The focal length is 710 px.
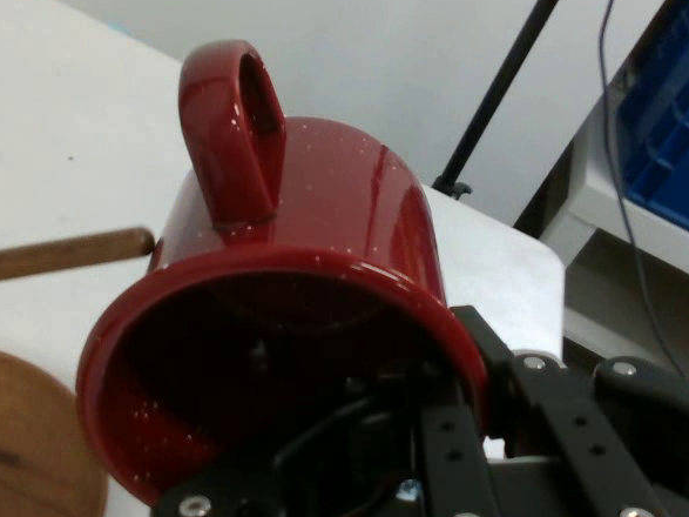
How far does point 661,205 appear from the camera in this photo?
3.355 ft

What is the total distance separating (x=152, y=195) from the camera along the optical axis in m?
0.489

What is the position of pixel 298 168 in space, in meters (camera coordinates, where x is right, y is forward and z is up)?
(-0.011, 0.173, 0.022)

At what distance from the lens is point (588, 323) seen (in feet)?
4.026

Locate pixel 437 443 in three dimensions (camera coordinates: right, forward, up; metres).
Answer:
(0.015, 0.115, -0.030)

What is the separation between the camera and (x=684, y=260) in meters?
1.043

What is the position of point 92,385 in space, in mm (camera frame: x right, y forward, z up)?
(-54, 153, -27)

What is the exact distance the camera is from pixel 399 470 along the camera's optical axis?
0.152 metres

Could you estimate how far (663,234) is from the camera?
3.368ft

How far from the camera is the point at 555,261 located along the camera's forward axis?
0.631 m

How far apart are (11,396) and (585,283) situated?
1160mm

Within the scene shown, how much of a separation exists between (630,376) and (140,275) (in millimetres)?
339

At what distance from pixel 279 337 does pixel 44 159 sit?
31.3cm

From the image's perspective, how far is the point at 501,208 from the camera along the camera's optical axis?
3.580ft

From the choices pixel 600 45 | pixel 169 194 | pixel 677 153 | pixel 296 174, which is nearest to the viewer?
pixel 296 174

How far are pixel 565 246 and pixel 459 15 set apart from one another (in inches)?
14.80

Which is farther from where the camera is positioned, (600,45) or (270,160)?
(600,45)

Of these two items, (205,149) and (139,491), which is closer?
(205,149)

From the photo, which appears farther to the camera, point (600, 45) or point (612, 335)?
point (612, 335)

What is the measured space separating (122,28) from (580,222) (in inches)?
28.50

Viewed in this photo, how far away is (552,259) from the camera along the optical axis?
2.072ft

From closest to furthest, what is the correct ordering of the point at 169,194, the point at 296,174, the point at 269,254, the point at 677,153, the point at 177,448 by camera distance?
the point at 269,254
the point at 296,174
the point at 177,448
the point at 169,194
the point at 677,153

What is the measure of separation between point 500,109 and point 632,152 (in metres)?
0.261
